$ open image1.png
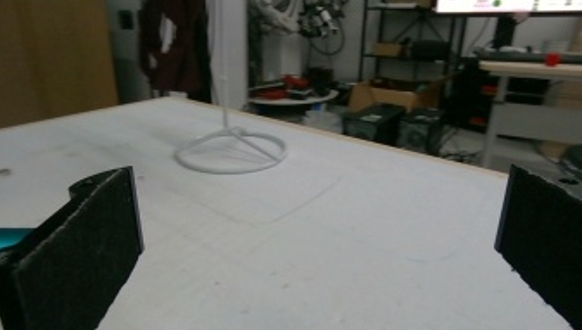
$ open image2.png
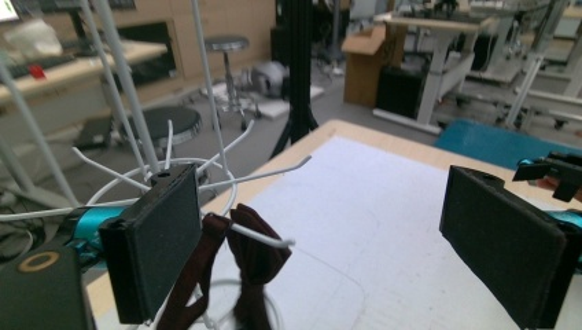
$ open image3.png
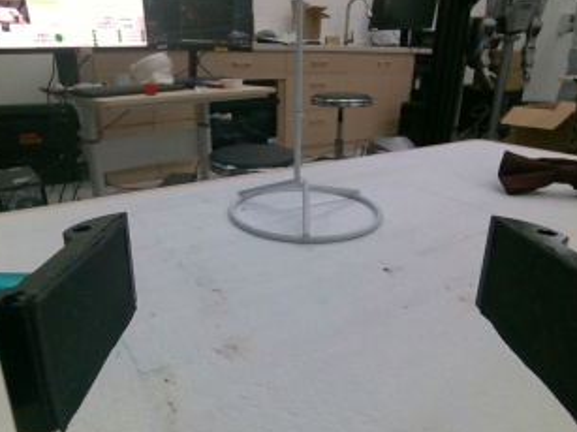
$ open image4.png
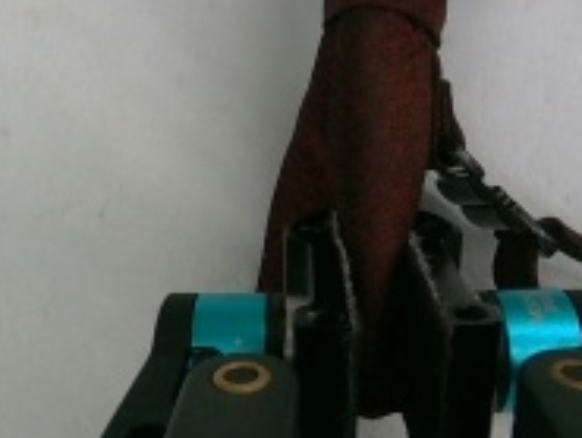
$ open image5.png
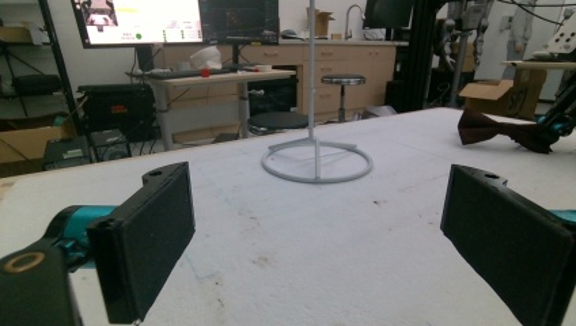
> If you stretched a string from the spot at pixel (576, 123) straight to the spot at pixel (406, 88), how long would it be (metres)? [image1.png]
1.35
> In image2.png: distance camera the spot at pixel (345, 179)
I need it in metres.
0.56
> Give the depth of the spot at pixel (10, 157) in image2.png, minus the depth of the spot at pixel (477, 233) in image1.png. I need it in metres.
1.04
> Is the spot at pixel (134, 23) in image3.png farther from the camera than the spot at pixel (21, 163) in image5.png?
No
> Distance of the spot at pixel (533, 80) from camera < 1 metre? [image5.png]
No
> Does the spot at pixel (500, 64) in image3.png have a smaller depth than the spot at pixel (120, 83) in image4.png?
No
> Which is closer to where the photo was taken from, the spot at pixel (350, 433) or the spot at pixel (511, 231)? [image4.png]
spot at pixel (350, 433)
